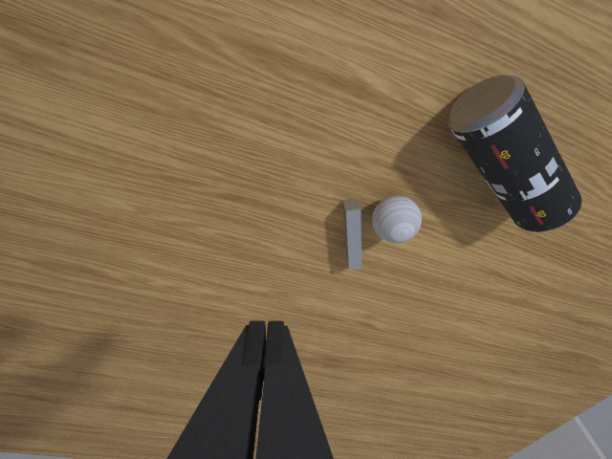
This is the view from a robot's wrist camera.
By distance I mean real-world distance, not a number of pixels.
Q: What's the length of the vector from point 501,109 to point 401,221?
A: 108 mm.
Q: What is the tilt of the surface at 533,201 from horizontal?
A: 22°.
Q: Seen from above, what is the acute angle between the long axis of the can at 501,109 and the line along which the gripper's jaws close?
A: 47°.
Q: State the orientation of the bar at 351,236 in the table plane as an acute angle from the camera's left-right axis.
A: 84°.
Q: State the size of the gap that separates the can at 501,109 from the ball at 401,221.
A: 55 mm.
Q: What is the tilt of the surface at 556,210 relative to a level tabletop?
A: 1°.
